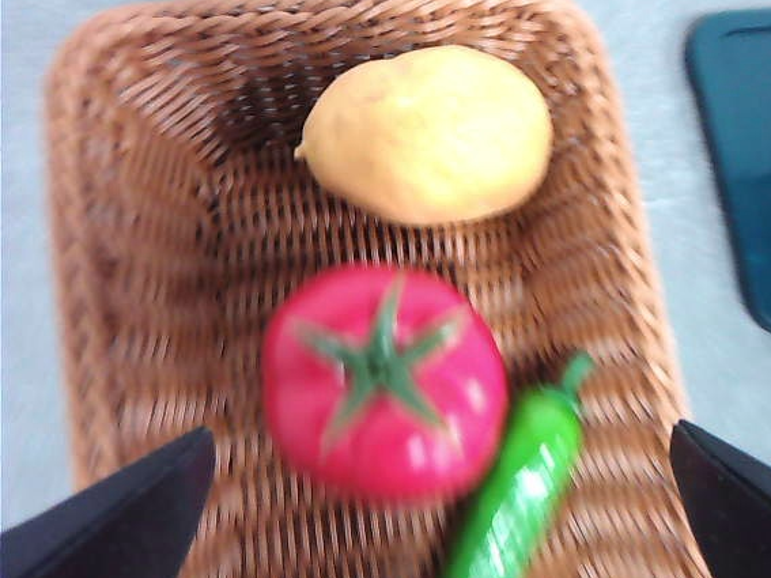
Where, right or left, would the green chili pepper near (517,503) be in a top-bottom flipped copy of the picture?
right

In OpenGL-style texture coordinates with v = 0 at the bottom of the image, which has the smaller v, the green chili pepper near (517,503) or the orange-yellow fruit near (429,132)?
the green chili pepper

